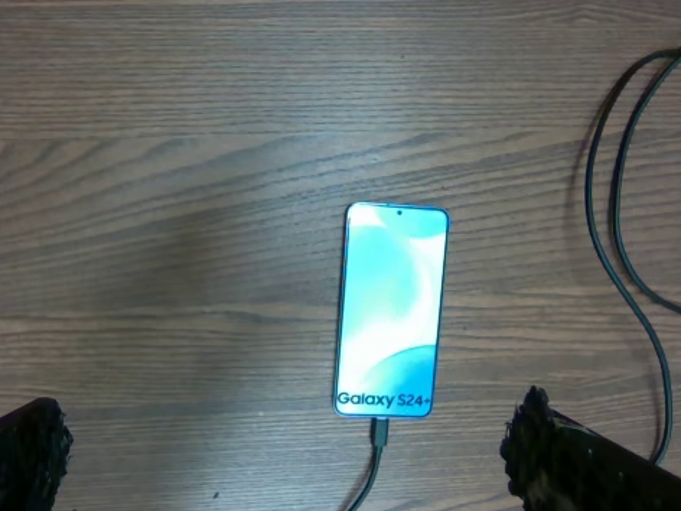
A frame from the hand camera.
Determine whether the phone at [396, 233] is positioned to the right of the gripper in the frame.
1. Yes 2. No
1
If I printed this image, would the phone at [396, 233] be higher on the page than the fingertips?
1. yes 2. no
1
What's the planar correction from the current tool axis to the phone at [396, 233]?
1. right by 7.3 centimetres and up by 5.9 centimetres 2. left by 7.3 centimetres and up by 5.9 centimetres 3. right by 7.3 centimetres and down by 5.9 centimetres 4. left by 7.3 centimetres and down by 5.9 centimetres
3
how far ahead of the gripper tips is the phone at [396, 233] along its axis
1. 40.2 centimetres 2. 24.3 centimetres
2
